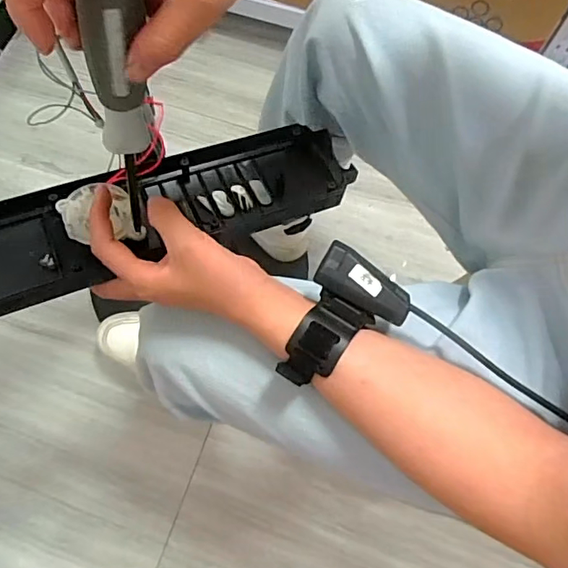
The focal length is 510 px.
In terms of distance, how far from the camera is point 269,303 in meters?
0.356

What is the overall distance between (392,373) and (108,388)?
0.739 m

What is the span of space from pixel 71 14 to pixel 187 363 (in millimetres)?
257

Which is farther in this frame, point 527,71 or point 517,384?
point 527,71

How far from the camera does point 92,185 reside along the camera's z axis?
39.0 cm

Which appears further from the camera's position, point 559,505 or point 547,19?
point 547,19

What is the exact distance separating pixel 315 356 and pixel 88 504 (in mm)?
733

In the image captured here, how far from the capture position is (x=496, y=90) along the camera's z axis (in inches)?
18.18

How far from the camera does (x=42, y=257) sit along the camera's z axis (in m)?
0.398

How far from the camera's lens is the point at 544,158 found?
0.441 metres

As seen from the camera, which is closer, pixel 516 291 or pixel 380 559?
pixel 516 291

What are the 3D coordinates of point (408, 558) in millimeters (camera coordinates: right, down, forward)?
(204, 449, 873)

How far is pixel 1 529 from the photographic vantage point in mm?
887

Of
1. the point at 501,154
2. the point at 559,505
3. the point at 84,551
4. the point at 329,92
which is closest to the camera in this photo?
the point at 559,505

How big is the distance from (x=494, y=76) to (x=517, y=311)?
0.729 ft

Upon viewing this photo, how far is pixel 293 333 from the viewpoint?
0.352 meters

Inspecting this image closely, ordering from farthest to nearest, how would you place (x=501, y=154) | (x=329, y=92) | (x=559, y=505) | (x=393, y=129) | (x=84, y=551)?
(x=84, y=551)
(x=329, y=92)
(x=393, y=129)
(x=501, y=154)
(x=559, y=505)

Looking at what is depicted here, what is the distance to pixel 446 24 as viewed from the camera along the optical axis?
488 millimetres

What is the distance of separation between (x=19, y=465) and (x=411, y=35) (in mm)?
923

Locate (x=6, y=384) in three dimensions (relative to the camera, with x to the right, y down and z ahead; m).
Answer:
(-0.512, 0.184, 0.955)

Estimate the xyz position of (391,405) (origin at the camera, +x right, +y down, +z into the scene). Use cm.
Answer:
(6.9, 7.7, 33.4)

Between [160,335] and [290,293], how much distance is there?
115mm

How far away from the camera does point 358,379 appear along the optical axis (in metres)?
0.339
